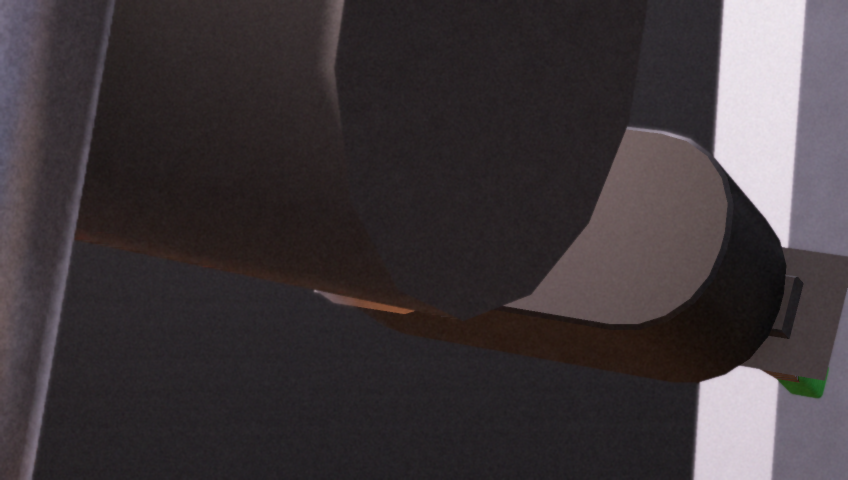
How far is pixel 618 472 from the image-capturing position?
130.66 inches

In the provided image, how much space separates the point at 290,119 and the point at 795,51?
5.235ft

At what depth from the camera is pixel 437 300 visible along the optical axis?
37.7cm

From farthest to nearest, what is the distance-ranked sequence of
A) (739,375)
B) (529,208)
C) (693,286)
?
(739,375), (693,286), (529,208)

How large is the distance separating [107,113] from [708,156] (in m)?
0.163

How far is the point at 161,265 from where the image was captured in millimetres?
3152

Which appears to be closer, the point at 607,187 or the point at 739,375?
the point at 607,187

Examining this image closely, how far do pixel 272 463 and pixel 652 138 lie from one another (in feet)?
9.141

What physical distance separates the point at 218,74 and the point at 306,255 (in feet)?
0.119

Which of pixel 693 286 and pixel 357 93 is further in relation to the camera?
pixel 693 286

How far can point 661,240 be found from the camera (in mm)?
485

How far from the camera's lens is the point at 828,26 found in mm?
1964

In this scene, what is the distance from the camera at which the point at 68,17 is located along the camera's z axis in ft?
1.096

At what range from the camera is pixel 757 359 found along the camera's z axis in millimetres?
519

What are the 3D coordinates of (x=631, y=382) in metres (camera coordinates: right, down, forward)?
(0.313, 0.215, 3.288)

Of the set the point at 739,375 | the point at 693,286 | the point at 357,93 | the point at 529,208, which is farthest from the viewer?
the point at 739,375

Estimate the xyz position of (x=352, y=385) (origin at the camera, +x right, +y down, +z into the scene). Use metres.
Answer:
(-0.106, 0.215, 3.232)

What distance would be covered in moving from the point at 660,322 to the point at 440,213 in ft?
0.389

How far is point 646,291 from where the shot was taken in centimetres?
48.2

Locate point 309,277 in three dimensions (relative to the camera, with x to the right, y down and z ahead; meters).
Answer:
(-0.020, 0.007, 0.385)

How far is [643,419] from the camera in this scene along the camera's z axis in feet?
10.840

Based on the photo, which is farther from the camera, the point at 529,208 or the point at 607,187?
the point at 607,187

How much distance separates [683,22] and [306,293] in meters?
0.676
